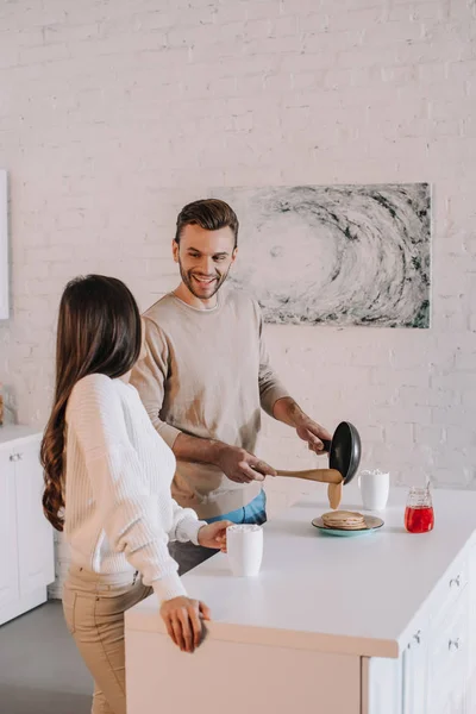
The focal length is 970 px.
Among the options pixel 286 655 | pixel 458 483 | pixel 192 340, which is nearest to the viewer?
pixel 286 655

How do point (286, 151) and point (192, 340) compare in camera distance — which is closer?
point (192, 340)

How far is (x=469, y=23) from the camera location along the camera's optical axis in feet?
12.8

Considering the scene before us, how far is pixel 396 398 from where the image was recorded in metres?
4.15

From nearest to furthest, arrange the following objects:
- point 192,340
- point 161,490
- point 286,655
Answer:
point 286,655 < point 161,490 < point 192,340

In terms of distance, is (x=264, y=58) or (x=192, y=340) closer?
(x=192, y=340)

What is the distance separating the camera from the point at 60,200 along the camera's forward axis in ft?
15.3

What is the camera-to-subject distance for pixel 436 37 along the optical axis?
3943 mm

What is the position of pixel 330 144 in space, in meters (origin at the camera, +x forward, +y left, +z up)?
(4.14, -0.39, 0.90)

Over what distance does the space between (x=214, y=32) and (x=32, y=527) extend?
240cm

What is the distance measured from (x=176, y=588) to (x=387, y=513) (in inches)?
40.1

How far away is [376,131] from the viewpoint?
407cm

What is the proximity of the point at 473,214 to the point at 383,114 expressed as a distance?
0.56 metres

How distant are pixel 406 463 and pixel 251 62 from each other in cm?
186

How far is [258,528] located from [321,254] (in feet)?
7.15

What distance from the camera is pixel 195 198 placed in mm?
4402

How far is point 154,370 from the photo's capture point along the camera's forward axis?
9.47ft

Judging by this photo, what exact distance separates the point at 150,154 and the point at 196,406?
1.88 meters

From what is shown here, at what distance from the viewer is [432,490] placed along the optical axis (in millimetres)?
3084

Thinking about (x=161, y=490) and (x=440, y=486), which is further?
(x=440, y=486)

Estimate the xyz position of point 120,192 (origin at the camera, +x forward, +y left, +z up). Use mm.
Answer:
(4535, 546, 768)

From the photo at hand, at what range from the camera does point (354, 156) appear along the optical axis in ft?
13.5

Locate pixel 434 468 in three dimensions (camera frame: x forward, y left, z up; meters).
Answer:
(4.11, -0.83, -0.47)
